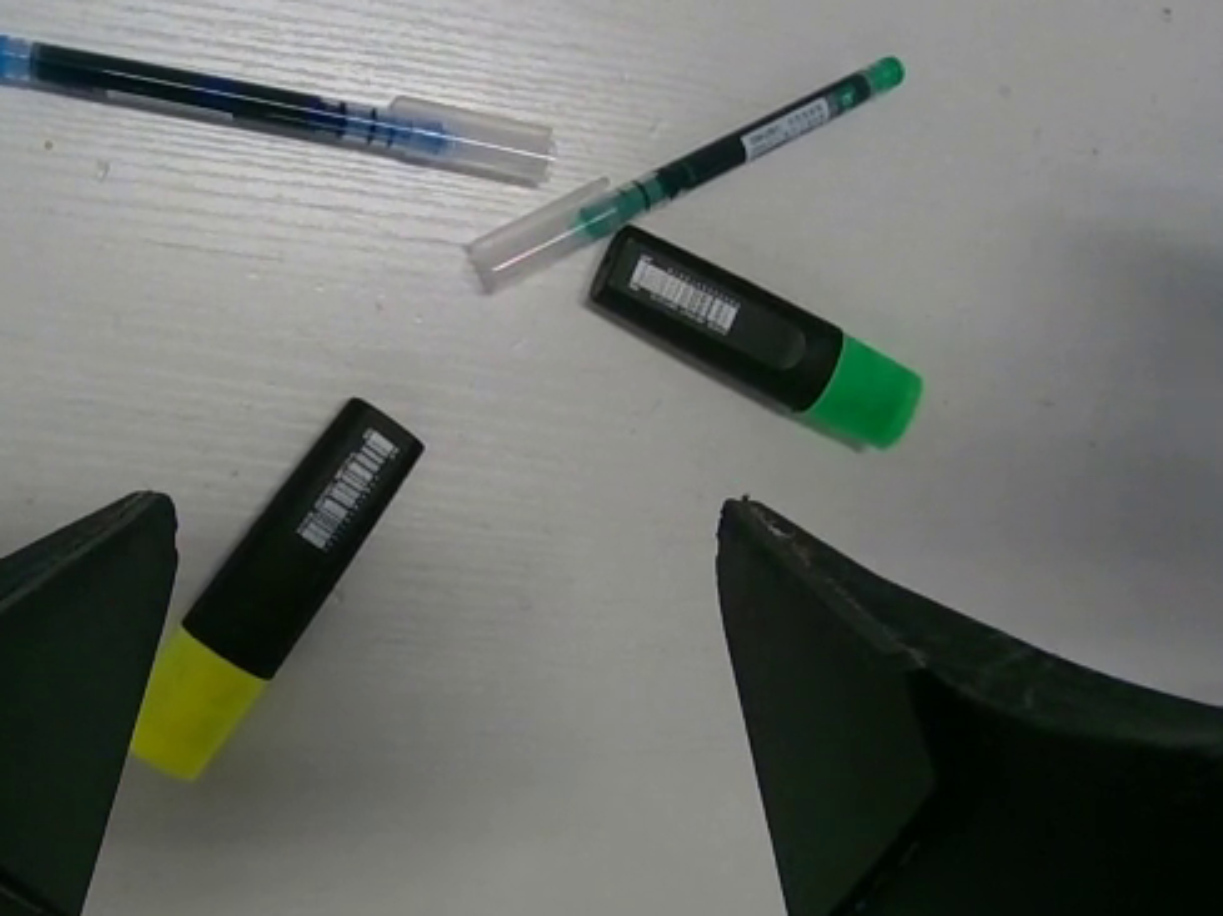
The true width of the yellow highlighter at (x=276, y=579) is 2.6 cm.
The longest side of the yellow highlighter at (x=276, y=579) is approximately 10.4 cm.
The z-distance from the camera to the green cap at (x=871, y=396) is 28.7 cm.
As the crow flies, the yellow highlighter at (x=276, y=579) to the green cap at (x=871, y=396) is 17.7 cm.
